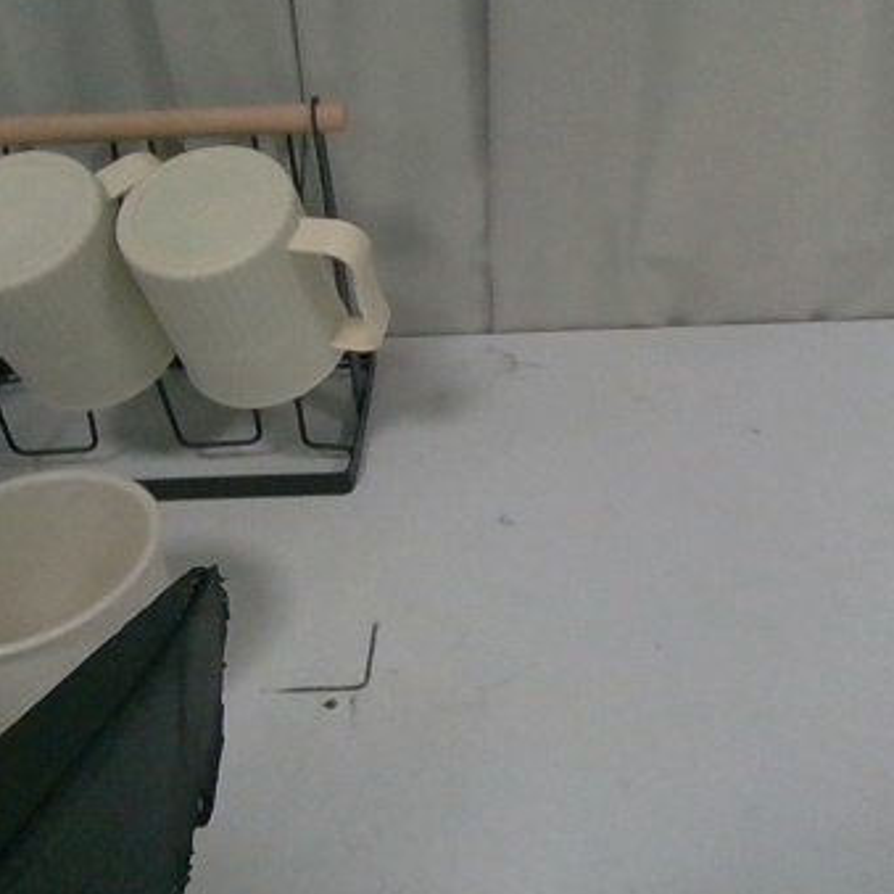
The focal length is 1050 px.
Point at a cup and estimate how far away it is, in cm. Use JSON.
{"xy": [228, 259], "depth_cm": 41.8}
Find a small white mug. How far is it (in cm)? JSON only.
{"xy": [1, 594], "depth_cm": 39.6}
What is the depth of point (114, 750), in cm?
7.7
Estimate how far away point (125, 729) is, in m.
0.078
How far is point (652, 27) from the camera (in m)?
0.521
